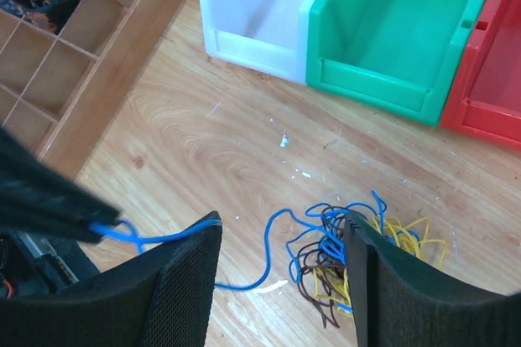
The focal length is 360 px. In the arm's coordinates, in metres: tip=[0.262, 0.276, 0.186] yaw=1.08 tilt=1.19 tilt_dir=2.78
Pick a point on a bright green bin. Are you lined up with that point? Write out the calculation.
Bright green bin: at (391, 22)
Where the gripper would land if lowered vertically: (351, 255)
Gap right in the image: about 0.050 m
Gap up in the image: about 0.220 m
Image right, in the arm's axes = (cos(yaw), sin(yaw)) = (cos(1.08), sin(1.08)) = (0.471, 0.882)
Image up, in the arm's axes = (-sin(yaw), cos(yaw)) = (-0.882, 0.471)
Move = gap right * image right + gap up * image up = 0.050 * (0.471, 0.882) + 0.220 * (-0.882, 0.471) = (-0.170, 0.148) m
Target = tip + move = (0.262, 0.276) + (-0.170, 0.148) = (0.092, 0.424) m
Length of the move = sqrt((-0.170)^2 + 0.148^2) = 0.225 m
Lined up (within 0.02 m)? 0.225 >= 0.02, so no
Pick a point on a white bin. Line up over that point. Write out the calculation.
White bin: at (255, 7)
Where the gripper would land if lowered vertically: (351, 255)
Gap right in the image: about -0.092 m
Gap up in the image: about 0.270 m
Image right, in the arm's axes = (cos(yaw), sin(yaw)) = (cos(1.08), sin(1.08)) = (0.471, 0.882)
Image up, in the arm's axes = (-sin(yaw), cos(yaw)) = (-0.882, 0.471)
Move = gap right * image right + gap up * image up = -0.092 * (0.471, 0.882) + 0.270 * (-0.882, 0.471) = (-0.281, 0.046) m
Target = tip + move = (0.262, 0.276) + (-0.281, 0.046) = (-0.019, 0.322) m
Length of the move = sqrt((-0.281)^2 + 0.046^2) = 0.285 m
Lined up before moving (within 0.02 m)? 0.285 >= 0.02, so no
